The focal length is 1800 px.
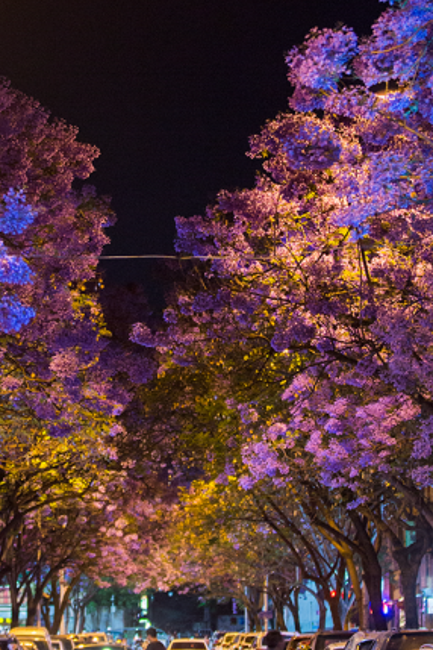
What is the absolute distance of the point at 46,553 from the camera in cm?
7233

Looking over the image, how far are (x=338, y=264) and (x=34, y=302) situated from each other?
4572 millimetres

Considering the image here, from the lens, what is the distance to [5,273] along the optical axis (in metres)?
17.5

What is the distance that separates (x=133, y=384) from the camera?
4035cm

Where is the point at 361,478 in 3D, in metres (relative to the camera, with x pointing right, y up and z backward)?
(3.03, -3.21, -38.33)

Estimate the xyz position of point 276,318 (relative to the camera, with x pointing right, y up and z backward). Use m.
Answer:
(0.97, 0.10, -29.34)

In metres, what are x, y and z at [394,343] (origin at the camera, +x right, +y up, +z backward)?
(2.46, -0.25, -25.13)

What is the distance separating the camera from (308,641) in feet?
146

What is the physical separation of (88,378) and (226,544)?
43.4m

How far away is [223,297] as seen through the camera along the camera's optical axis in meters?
32.4

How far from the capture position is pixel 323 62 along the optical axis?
650 inches

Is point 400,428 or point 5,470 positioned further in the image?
point 5,470

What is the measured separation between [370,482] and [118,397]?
6.85m

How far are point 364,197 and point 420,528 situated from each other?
112 ft

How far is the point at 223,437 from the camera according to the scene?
1509 inches

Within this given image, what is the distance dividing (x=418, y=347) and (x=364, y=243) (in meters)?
2.07

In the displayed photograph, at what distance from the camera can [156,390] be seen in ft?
135

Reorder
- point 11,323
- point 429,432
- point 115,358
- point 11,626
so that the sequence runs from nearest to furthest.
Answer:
1. point 11,323
2. point 429,432
3. point 115,358
4. point 11,626

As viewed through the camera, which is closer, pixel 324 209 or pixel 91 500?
pixel 324 209

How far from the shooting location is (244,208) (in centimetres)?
3096

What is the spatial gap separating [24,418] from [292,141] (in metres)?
6.21

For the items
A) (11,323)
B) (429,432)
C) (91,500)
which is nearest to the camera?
(11,323)

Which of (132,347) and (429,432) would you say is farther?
(132,347)
